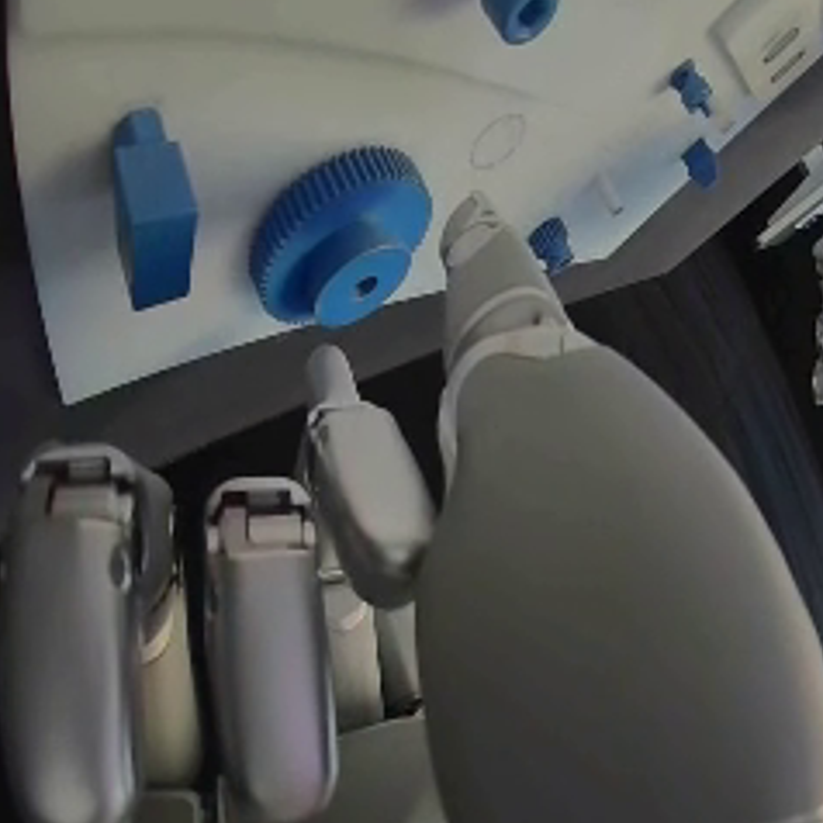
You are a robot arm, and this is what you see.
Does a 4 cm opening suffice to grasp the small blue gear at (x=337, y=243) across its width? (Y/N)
N.
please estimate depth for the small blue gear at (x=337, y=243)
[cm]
12.3 cm.
